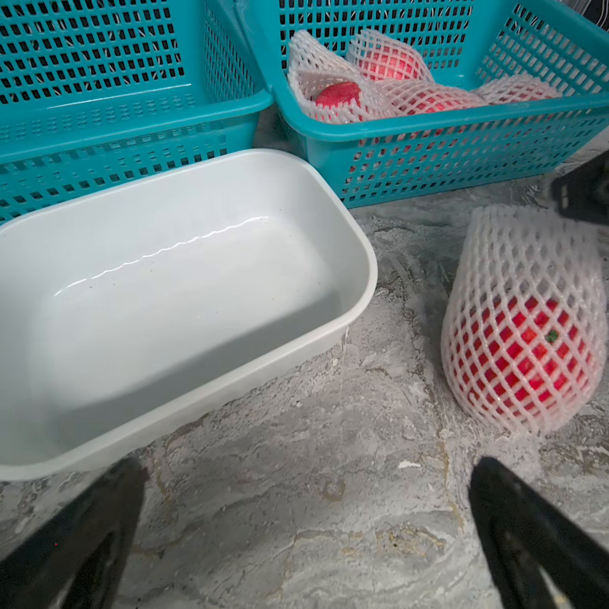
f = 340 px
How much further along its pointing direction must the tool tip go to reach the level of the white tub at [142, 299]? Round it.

17 centimetres

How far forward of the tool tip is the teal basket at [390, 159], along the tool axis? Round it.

23 centimetres

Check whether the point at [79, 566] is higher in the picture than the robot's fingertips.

no

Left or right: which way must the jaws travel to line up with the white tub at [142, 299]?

left

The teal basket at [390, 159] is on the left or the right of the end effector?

right

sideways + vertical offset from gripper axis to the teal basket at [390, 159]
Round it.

right 6 centimetres, up 5 centimetres

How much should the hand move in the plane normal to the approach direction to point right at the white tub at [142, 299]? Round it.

left 13 centimetres, down 4 centimetres

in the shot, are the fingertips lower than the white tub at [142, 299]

yes

